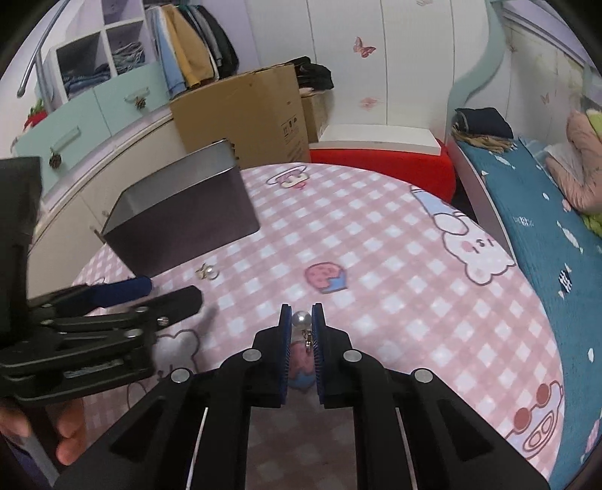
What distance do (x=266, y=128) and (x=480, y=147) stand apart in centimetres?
103.2

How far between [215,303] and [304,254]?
0.08m

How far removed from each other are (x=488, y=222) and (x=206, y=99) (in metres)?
1.12

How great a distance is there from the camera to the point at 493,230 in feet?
2.00

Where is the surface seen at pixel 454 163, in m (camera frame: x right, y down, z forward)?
(0.829, -0.485, 0.999)

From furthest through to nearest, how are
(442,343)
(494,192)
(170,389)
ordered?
(494,192) → (442,343) → (170,389)

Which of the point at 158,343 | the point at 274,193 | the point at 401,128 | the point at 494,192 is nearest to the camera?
the point at 158,343

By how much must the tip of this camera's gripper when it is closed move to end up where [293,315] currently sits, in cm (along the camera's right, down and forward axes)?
(-0.7, 0.3, 1.5)

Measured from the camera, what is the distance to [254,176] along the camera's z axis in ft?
0.96

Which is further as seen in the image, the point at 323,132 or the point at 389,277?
the point at 323,132

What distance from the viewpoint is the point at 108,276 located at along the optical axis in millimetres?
217

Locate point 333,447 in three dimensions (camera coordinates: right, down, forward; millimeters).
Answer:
(17, 105, 92)

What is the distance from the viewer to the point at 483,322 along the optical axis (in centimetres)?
11.9

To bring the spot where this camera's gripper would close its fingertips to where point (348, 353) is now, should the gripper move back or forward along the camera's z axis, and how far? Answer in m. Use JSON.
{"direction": "back", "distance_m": 0.055}

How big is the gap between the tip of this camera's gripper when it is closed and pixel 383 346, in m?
0.05

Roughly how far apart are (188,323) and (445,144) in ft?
5.09

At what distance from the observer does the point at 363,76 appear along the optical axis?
101.7cm

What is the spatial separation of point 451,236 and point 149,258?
275 mm

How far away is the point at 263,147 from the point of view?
0.78 m

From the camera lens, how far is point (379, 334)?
0.13 metres

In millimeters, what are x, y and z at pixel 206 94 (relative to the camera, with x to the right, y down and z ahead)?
(-340, -560, 634)

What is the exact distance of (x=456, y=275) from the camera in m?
0.15

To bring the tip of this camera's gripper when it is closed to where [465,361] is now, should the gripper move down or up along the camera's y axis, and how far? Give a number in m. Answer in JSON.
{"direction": "down", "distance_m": 0.031}

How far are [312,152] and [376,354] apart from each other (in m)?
1.15

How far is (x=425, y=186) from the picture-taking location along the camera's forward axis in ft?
3.50

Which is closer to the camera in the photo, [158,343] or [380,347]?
[380,347]

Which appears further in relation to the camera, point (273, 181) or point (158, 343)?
point (273, 181)
